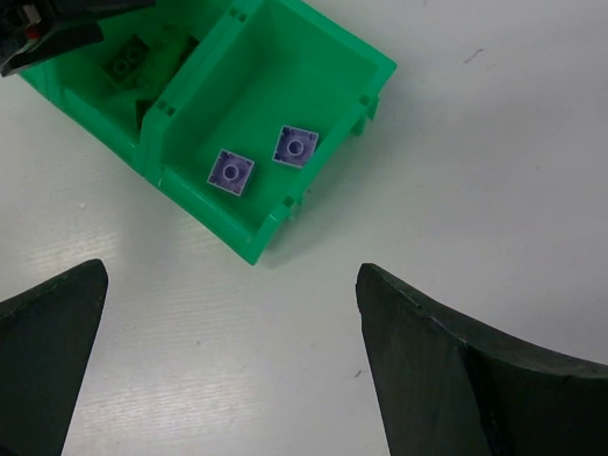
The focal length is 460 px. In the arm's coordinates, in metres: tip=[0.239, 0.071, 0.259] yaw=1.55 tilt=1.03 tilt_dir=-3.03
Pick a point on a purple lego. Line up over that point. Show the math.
Purple lego: at (229, 176)
Going straight down, the gripper lands at: (304, 279)
Gap right in the picture ≈ -0.060 m
Gap up in the picture ≈ 0.087 m
Picture right, in the arm's axes = (cos(yaw), sin(yaw)) = (cos(1.55), sin(1.55)) = (0.021, 1.000)
Picture up, in the arm's axes = (-sin(yaw), cos(yaw)) = (-1.000, 0.021)
Move = gap right × picture right + gap up × picture up = -0.060 × (0.021, 1.000) + 0.087 × (-1.000, 0.021) = (-0.088, -0.058) m
Goal = tip + move = (0.239, 0.071) + (-0.088, -0.058) = (0.151, 0.013) m
Length of the move = √((-0.088)² + (-0.058)²) = 0.105 m
Lined up before the move (within 0.02 m)? 0.105 ≥ 0.02, so no
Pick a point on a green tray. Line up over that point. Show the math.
Green tray: at (271, 65)
Going straight down, the gripper lands at: (304, 279)
Gap right in the picture ≈ -0.025 m
Gap up in the picture ≈ 0.187 m
Picture right, in the arm's axes = (cos(yaw), sin(yaw)) = (cos(1.55), sin(1.55)) = (0.021, 1.000)
Picture up, in the arm's axes = (-sin(yaw), cos(yaw)) = (-1.000, 0.021)
Move = gap right × picture right + gap up × picture up = -0.025 × (0.021, 1.000) + 0.187 × (-1.000, 0.021) = (-0.188, -0.021) m
Goal = tip + move = (0.239, 0.071) + (-0.188, -0.021) = (0.051, 0.050) m
Length of the move = √((-0.188)² + (-0.021)²) = 0.189 m
Lined up before the move (within 0.02 m)? 0.189 ≥ 0.02, so no
